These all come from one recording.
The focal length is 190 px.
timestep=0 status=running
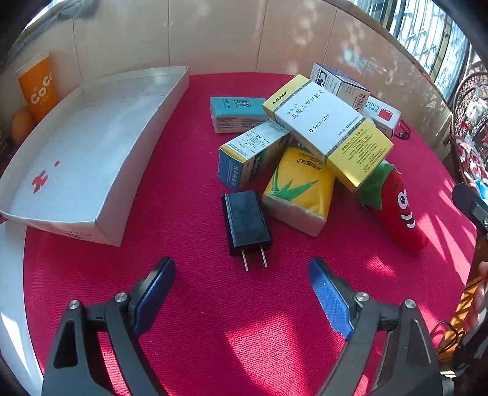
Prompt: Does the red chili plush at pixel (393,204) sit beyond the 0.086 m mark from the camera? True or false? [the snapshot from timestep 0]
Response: true

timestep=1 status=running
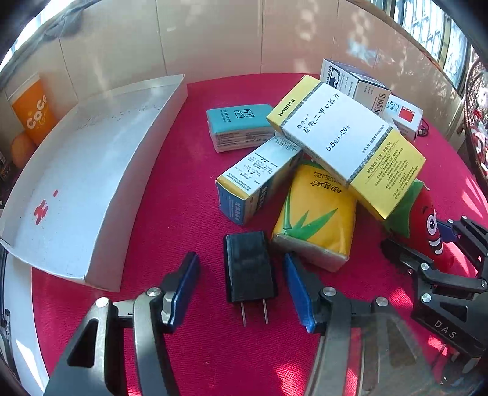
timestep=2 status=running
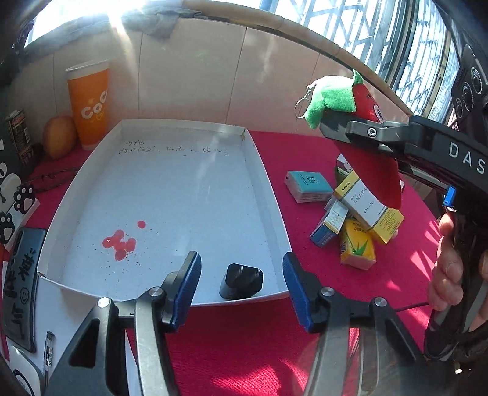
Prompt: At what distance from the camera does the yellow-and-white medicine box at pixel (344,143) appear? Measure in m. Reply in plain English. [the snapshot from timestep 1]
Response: Somewhere near 0.106 m.

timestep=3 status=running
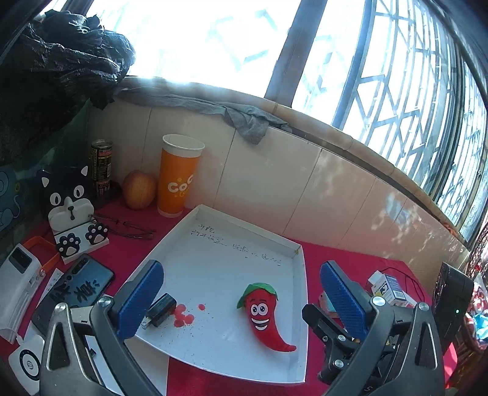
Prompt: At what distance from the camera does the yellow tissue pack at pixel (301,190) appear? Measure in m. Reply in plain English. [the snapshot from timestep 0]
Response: Roughly 0.134 m.

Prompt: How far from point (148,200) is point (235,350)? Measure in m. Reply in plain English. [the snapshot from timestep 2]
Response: Straight line: 0.201 m.

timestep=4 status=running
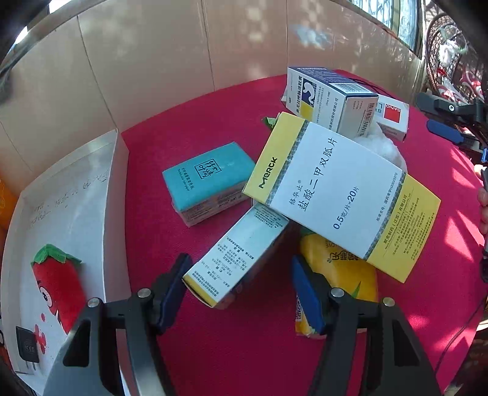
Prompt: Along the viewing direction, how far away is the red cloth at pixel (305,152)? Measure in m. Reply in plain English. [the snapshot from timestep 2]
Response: Around 0.424 m.

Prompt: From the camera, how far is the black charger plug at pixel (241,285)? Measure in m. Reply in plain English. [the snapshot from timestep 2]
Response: Roughly 0.133 m.

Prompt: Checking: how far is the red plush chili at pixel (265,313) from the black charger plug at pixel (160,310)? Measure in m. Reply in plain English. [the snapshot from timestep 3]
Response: Looks like 0.140 m.

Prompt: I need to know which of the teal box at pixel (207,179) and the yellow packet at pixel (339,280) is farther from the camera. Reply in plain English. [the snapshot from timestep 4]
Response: The more distant is the teal box.

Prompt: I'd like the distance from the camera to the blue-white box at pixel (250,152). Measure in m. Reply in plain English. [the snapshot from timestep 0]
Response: The blue-white box at pixel (250,152) sits about 0.139 m away.

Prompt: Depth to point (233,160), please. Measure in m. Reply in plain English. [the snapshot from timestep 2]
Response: Maybe 0.324 m.

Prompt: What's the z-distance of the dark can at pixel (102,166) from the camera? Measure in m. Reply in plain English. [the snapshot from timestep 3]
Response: It's 0.311 m away.

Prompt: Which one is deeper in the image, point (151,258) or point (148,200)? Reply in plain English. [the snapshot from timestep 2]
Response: Point (148,200).

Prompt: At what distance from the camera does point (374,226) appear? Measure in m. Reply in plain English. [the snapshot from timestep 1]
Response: It's 0.136 m away.

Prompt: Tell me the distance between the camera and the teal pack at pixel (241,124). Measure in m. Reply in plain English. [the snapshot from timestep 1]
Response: It's roughly 0.165 m from the lens.

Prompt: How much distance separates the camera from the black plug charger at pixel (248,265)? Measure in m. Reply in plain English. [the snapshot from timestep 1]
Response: About 0.103 m.

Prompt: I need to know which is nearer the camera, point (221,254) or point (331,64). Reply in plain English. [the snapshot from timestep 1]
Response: Pretty sure it's point (221,254).

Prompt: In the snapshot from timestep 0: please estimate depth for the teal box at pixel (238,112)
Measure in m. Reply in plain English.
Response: 0.187 m or so.

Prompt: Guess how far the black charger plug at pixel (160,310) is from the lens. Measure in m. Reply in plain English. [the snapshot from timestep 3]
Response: Approximately 0.194 m.

